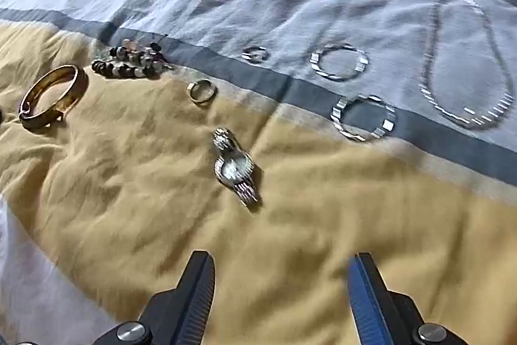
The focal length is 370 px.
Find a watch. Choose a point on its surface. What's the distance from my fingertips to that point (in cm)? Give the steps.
Where the fingertips would meet: at (284, 269), depth ≈ 12.9 cm
Watch: at (234, 167), depth ≈ 22.9 cm
Ahead = object depth − fingertip depth = 22.9 − 12.9 = 10.0 cm
Right of the fingertips ≈ -3.0 cm
Down from the fingertips ≈ -3.6 cm
Straight-line distance = √(ahead² + right² + down²) = √(10.0² + (-3.0)² + (-3.6)²) = 11.0 cm
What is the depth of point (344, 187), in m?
0.210
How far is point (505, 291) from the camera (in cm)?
15.8
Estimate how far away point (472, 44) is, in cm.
25.8
